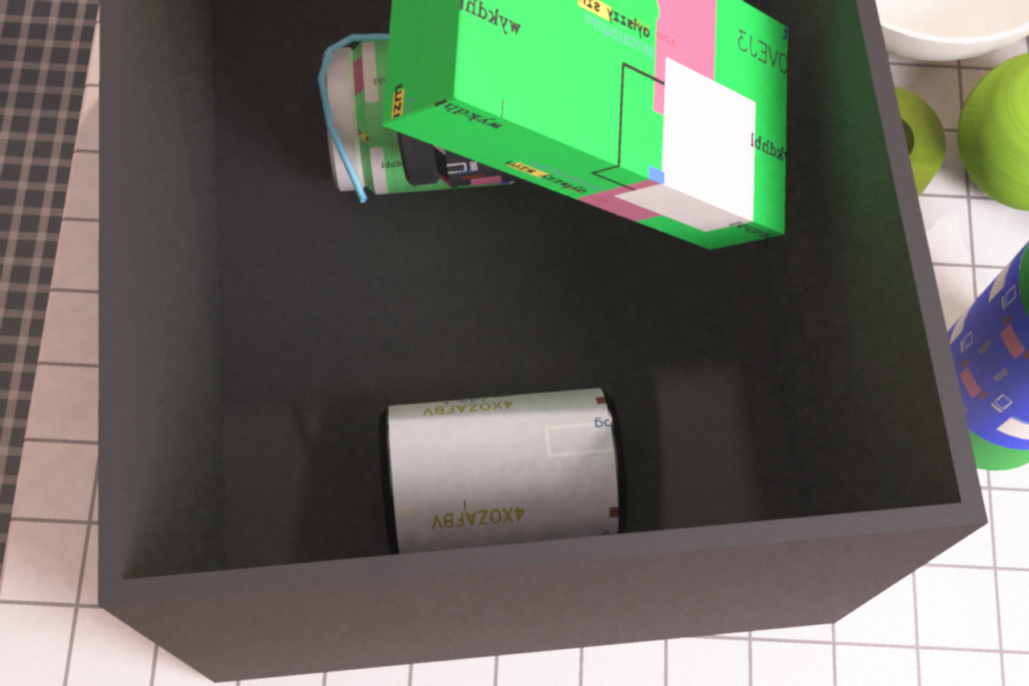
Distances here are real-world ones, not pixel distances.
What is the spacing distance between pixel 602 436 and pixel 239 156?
268mm

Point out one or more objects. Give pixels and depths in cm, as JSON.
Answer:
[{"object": "can", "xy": [502, 471], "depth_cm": 63.1}]

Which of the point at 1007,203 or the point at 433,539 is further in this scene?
the point at 1007,203

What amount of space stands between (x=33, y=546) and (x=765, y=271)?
39.4cm

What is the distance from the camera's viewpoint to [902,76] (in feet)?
2.603

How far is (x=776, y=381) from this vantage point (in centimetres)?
72.6

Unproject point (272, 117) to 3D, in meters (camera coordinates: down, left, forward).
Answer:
(-0.123, 0.132, 0.771)

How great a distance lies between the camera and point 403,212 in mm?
754

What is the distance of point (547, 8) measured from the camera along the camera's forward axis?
0.493 metres

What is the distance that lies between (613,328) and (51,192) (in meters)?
1.020

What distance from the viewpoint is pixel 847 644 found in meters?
0.684

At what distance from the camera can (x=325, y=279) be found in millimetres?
739

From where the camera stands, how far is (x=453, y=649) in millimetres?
642

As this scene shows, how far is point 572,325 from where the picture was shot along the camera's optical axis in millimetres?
734

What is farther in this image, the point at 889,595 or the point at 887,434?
the point at 889,595

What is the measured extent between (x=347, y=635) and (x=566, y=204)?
28.3 centimetres

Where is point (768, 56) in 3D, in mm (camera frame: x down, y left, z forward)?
(-119, -106, 586)

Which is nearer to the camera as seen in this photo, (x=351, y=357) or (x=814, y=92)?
(x=814, y=92)
